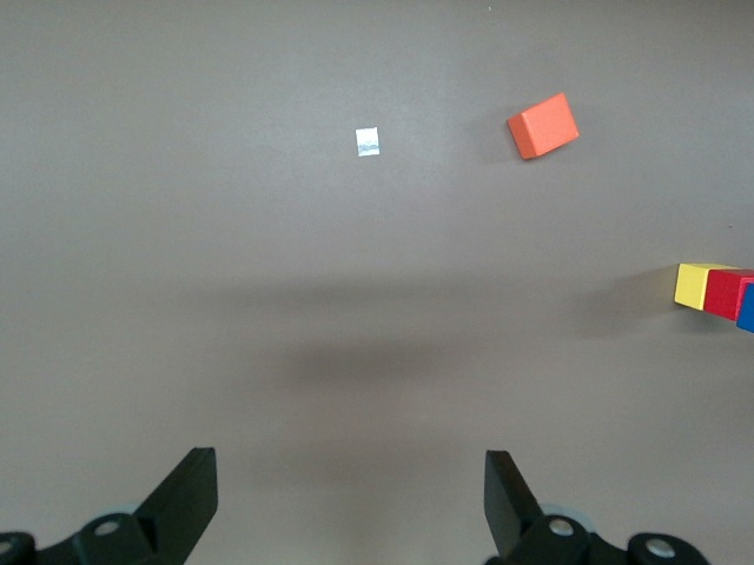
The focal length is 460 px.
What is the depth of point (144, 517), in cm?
11.4
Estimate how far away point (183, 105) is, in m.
0.500
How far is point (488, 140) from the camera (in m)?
0.523
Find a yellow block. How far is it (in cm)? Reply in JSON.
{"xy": [694, 284], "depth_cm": 54.0}
